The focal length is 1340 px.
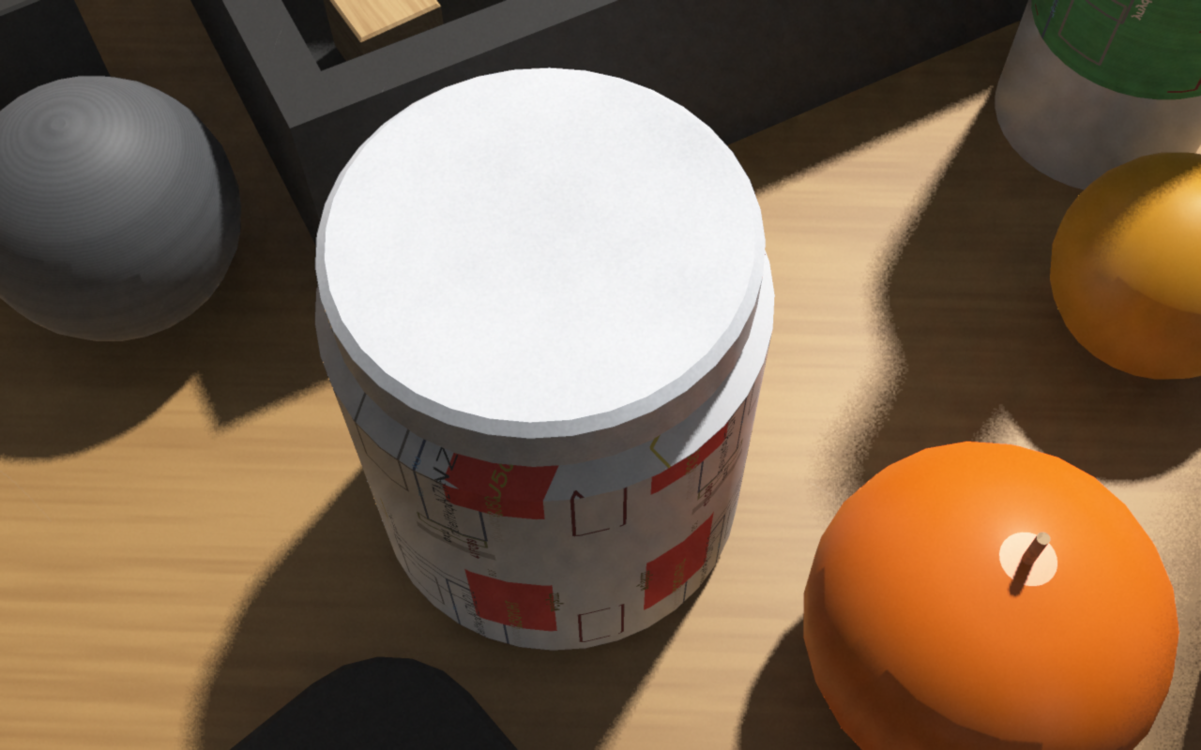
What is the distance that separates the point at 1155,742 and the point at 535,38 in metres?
0.216

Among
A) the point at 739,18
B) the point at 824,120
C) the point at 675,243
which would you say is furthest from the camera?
the point at 824,120

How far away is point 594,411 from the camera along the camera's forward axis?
8.81 inches

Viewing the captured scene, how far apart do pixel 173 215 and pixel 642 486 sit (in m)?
0.145

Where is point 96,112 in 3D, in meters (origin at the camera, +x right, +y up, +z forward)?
(-0.118, 0.062, 0.314)

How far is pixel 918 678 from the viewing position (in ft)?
0.832

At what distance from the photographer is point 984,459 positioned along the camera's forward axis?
0.889ft

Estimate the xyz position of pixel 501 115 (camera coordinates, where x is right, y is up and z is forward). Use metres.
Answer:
(-0.019, 0.049, 0.255)

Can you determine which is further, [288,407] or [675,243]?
[288,407]

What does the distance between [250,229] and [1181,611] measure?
264 millimetres

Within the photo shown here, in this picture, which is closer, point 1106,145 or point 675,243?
point 675,243

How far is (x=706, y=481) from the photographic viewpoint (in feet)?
0.856

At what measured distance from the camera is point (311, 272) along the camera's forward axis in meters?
0.371

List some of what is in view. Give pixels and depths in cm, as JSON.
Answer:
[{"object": "jar", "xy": [548, 348], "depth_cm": 23.0}]

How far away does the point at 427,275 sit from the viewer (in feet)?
0.779

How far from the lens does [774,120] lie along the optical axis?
1.290 ft

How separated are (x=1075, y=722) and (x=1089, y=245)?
0.124 metres

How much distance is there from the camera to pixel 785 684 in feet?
1.026
